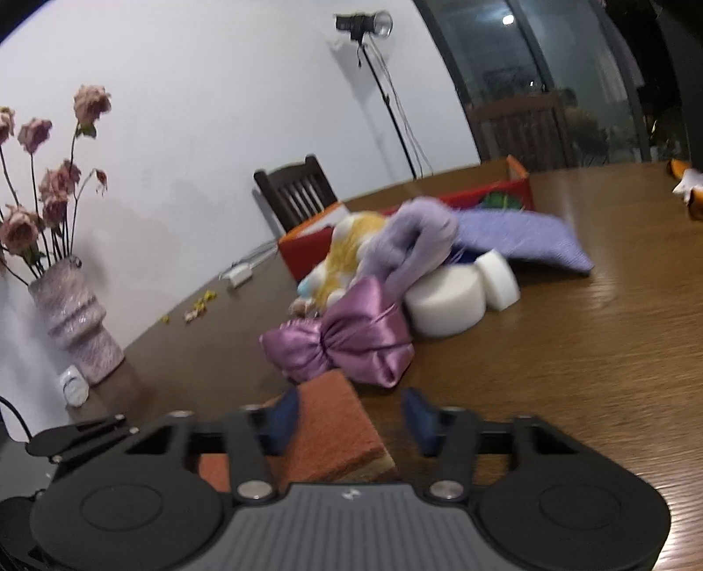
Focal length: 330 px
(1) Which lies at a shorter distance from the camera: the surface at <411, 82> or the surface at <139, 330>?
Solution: the surface at <139, 330>
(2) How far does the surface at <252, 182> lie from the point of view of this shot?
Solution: 1009 mm
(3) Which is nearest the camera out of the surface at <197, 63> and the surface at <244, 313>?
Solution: the surface at <244, 313>
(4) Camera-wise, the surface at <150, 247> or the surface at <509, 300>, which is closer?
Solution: the surface at <509, 300>
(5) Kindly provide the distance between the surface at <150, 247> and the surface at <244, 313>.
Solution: 457 mm
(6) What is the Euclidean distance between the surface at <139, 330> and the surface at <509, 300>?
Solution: 768 mm
